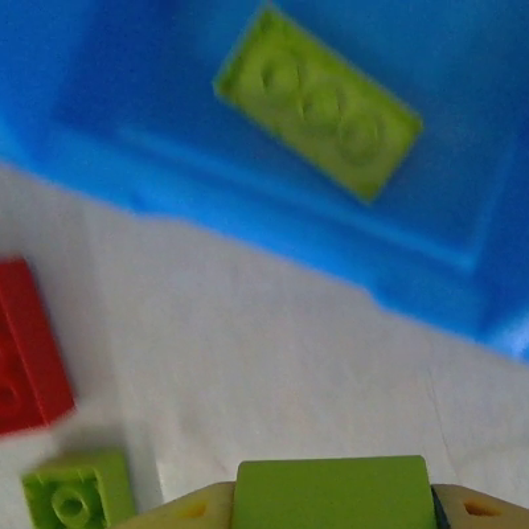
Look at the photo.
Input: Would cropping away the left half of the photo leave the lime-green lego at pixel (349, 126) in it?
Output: yes
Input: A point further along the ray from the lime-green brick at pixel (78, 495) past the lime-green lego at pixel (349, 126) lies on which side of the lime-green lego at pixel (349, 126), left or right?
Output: right
